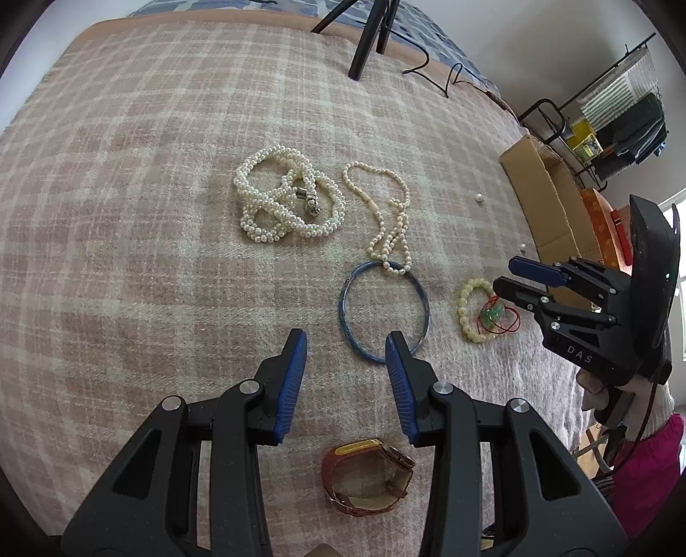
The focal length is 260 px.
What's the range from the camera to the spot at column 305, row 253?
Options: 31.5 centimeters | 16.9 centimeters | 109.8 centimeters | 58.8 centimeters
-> 16.9 centimeters
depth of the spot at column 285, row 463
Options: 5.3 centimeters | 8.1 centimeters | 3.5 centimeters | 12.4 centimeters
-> 12.4 centimeters
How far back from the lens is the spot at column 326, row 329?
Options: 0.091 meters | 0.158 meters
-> 0.158 meters
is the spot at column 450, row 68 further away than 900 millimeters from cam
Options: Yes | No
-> No
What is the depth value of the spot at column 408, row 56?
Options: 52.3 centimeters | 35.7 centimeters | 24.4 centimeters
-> 35.7 centimeters
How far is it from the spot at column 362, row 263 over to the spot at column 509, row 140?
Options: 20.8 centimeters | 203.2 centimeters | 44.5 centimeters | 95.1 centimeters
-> 44.5 centimeters
